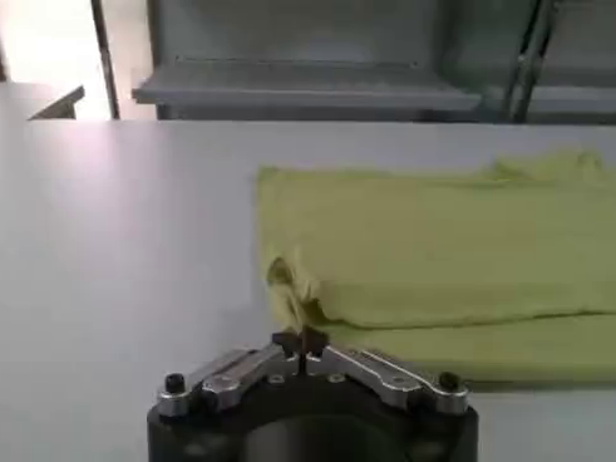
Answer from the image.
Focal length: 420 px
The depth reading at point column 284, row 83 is 1135 millimeters.
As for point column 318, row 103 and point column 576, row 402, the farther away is point column 318, row 103.
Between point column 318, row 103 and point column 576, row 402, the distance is 946 millimeters.
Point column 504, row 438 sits 215 millimeters from the camera.
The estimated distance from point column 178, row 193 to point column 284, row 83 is 817 millimeters.
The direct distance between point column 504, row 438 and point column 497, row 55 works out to 1310 millimeters.
